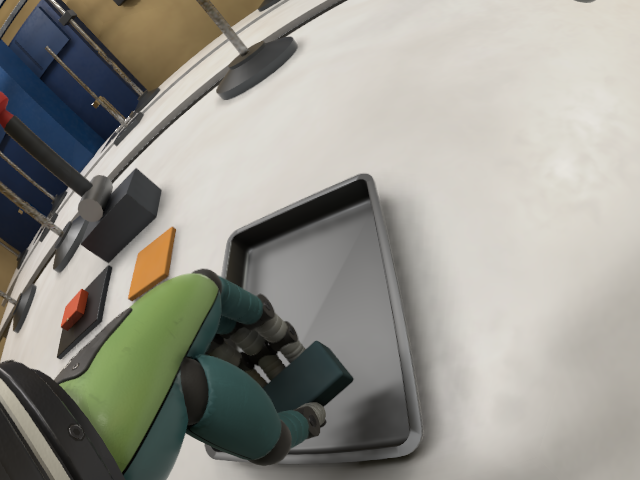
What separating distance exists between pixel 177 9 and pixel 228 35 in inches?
120.27

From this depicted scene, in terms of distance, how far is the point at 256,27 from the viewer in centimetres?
152.4

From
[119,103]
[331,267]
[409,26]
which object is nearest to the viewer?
[331,267]

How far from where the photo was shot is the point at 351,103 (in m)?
0.426

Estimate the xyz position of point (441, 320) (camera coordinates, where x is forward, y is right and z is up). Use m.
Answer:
(0.206, 0.084, -0.056)

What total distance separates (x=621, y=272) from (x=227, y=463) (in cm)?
33.5

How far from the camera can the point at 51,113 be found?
2.027m

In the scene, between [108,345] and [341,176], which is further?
[341,176]

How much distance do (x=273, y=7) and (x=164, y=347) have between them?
2.247 m

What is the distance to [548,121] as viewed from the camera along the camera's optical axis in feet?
0.786

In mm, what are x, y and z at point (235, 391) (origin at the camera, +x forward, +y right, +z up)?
(90, -26, -47)

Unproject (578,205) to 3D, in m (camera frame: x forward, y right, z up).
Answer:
(0.188, 0.197, 0.026)

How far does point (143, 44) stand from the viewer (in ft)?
9.023

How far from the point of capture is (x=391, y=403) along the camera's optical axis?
188 millimetres

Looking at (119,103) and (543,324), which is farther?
(119,103)

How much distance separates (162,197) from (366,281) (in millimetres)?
526

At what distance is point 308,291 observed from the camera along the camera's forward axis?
27.7 cm

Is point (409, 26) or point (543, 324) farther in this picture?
point (409, 26)

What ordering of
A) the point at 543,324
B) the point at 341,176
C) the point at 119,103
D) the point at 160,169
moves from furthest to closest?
1. the point at 119,103
2. the point at 160,169
3. the point at 341,176
4. the point at 543,324

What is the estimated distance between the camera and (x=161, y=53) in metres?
2.898

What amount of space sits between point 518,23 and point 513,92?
0.205m

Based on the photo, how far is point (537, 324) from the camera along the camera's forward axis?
0.168m

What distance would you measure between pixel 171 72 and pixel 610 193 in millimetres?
3984
